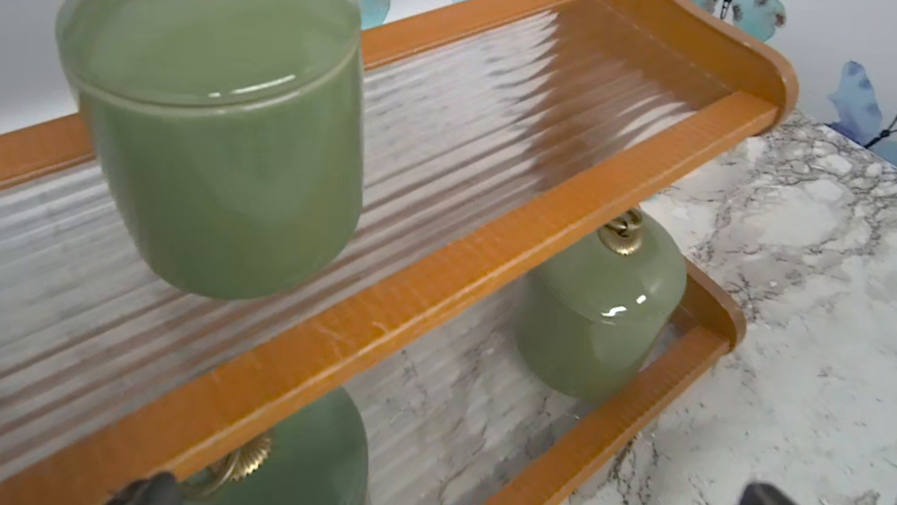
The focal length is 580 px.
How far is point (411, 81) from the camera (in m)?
0.27
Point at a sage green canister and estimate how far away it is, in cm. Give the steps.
Position in the image: (210, 37)
Edge pixels: (100, 162), (361, 62)
Size in pixels = sqrt((361 - 100)^2 + (162 - 62)^2) = 280 px
Real size ≈ 6.9 cm
Distance from the camera = focal length * real size / size in pixels = 580 * 6.9 / 280 = 14.3 cm
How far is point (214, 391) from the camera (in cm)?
15.8
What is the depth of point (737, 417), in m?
0.34
